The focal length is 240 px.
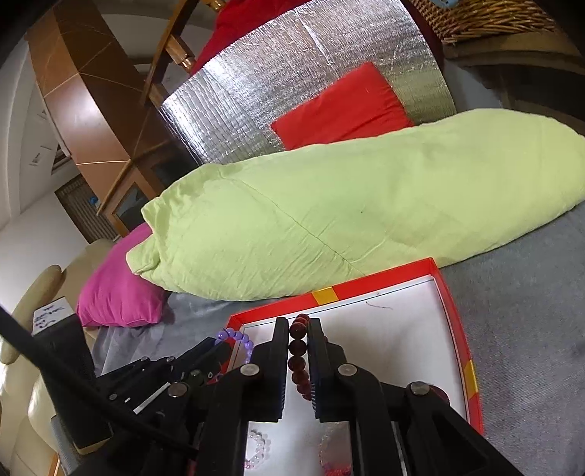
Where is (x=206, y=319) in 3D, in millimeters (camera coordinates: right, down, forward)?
(-170, 157, 421)

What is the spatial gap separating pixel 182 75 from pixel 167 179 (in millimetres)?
497

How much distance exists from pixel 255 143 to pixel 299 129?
19.8cm

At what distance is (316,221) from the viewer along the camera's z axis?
0.262 meters

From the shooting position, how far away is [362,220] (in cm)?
24.4

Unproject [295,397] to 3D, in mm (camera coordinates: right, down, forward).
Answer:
(3, 151, 188)

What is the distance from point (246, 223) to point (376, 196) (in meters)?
0.160

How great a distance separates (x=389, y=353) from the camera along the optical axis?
17.6 cm

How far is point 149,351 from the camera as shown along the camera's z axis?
439 mm

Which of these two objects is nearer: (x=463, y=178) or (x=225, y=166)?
(x=463, y=178)

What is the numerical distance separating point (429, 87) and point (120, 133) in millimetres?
1117

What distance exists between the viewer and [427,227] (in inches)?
8.39

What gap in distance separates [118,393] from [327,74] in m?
0.877

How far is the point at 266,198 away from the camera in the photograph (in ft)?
0.949

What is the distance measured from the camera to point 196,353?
168mm

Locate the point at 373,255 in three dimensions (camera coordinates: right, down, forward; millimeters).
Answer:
(90, 18, 250)

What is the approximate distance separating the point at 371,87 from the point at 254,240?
619 mm

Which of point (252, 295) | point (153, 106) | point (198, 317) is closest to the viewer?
point (252, 295)

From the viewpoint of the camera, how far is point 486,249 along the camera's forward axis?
191mm

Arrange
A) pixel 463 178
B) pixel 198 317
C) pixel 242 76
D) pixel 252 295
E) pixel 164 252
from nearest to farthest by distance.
pixel 463 178 < pixel 252 295 < pixel 164 252 < pixel 198 317 < pixel 242 76

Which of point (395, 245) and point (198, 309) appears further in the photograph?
point (198, 309)

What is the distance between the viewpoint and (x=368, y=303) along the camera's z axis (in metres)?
0.234
